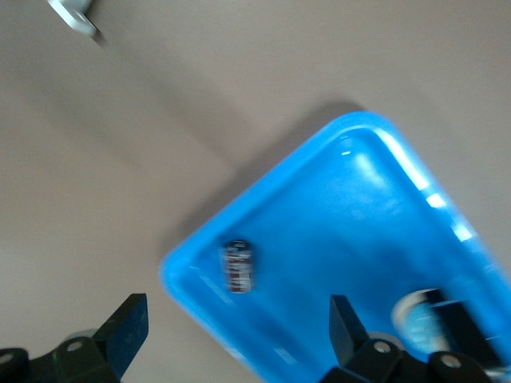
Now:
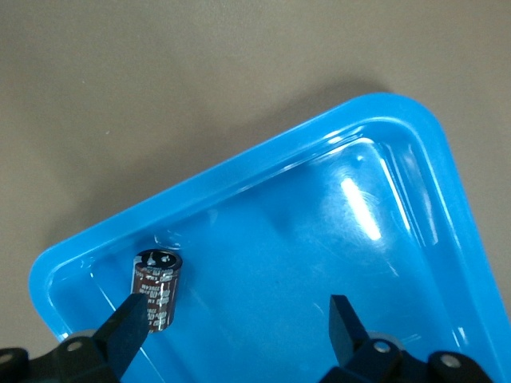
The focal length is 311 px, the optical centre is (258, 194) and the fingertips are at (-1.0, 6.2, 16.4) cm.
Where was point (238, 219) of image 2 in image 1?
[279, 210]
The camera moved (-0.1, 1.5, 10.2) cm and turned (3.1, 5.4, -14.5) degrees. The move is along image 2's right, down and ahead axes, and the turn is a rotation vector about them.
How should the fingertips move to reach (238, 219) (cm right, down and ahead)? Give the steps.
Match in image 1: (279, 210)
Lens distortion: small
With the camera's turn undone = (279, 210) rotated by (-3.1, -5.4, 14.5) degrees = (243, 228)
Disparity in y = 228 − 219 = 9 px, too small to triangulate
Depth ≈ 20.2 cm
Right of the camera = (x − centre x) × depth / focal length = (238 − 258) × 20.2 / 311 = -1.3 cm
Down from the camera = (y − centre y) × depth / focal length = (219 − 194) × 20.2 / 311 = 1.6 cm
Offset = (right, down, depth) − fingertips = (-1.3, 1.6, 20.2) − (-1.0, 6.2, 16.4) = (-0.3, -4.6, 3.8) cm
Would the fingertips close on that exact spot? no
